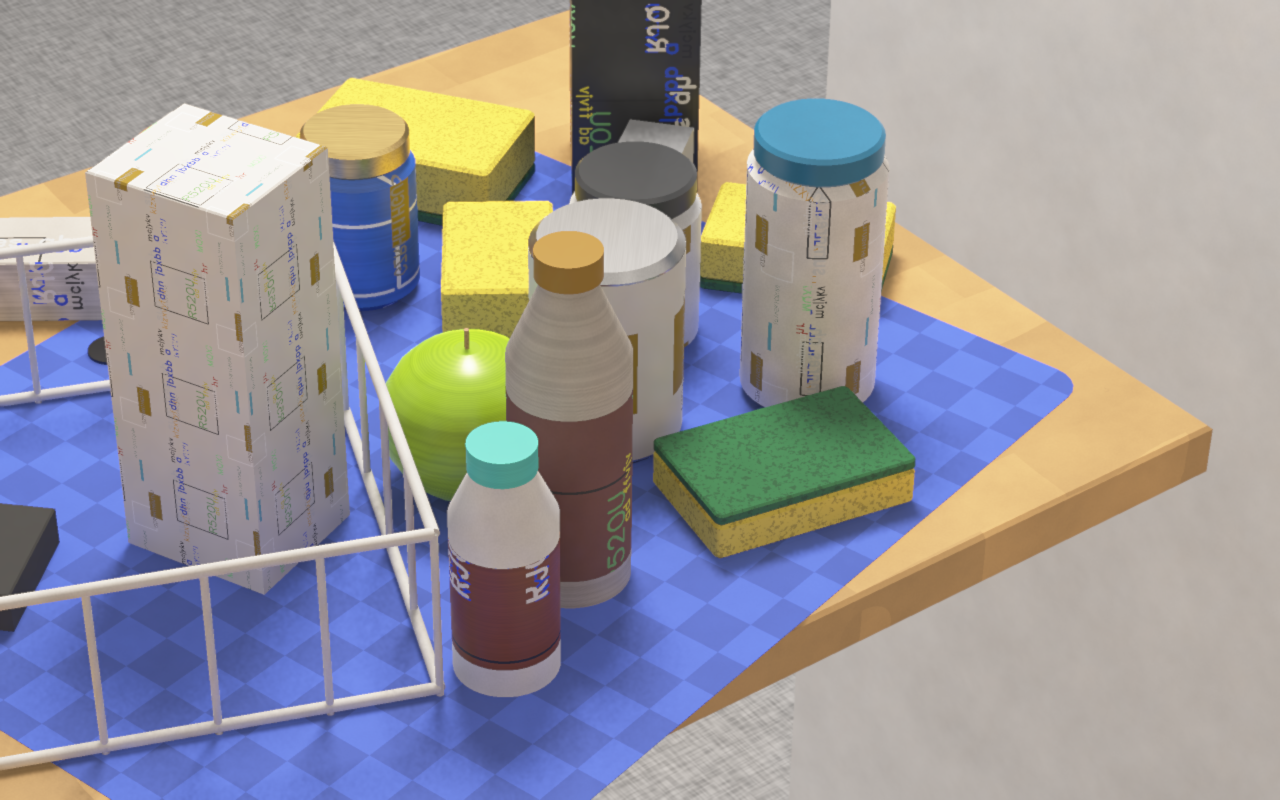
Input: For my depth test, please say which of the bottle at pixel <504, 566> and the sponge at pixel <487, 263> is the farther object.
Output: Farther: the sponge
Input: Which of the point at <454, 506> and the point at <389, 154> is at the front, depth-wise?
Output: Looks like the point at <454, 506>.
Input: Length of the straight line joining the jar at pixel <813, 251> and the bottle at pixel <504, 566>? (in m)
Output: About 0.25 metres apart.
Input: Give the depth of the point at <315, 536> relative to the camera. (in m)
Output: About 1.32 metres from the camera.
Input: Could you work out the distance between the sponge at pixel <487, 263> and the point at <389, 154>? (in m)
Output: Just about 0.07 metres.
Input: Let me know the depth of the point at <771, 438>. (in m)
Output: That's 1.36 metres.
Input: the depth at the point at <107, 273>? (in m)
Output: Around 1.24 metres.
Input: At what distance from the camera does the jar at pixel <813, 251> appear? (in m)
Output: It's 1.35 metres away.
